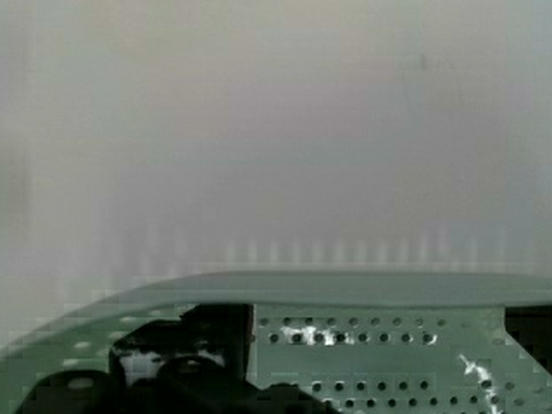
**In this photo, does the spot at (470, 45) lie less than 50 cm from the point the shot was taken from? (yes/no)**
yes

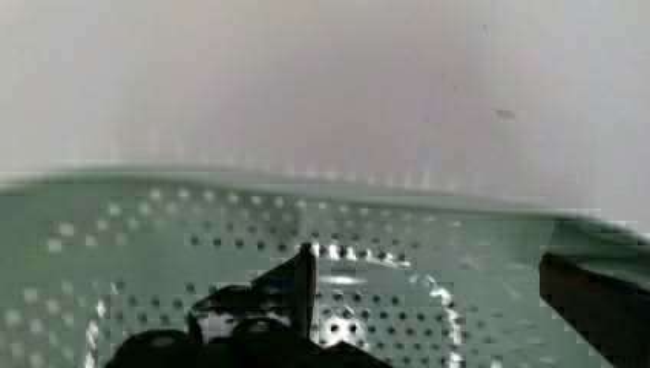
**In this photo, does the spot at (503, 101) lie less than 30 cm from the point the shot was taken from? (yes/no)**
yes

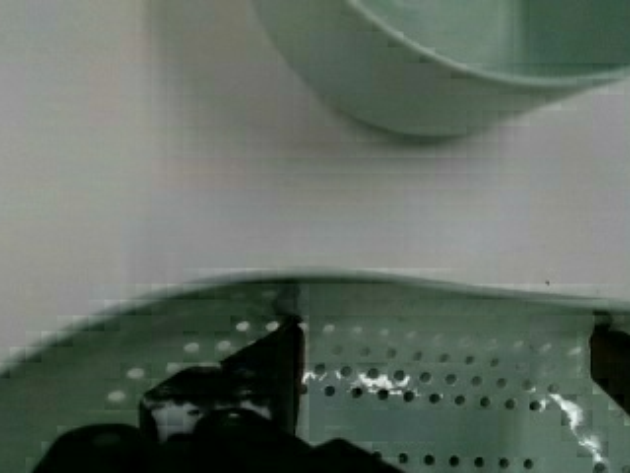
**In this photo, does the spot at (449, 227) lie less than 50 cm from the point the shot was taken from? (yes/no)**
yes

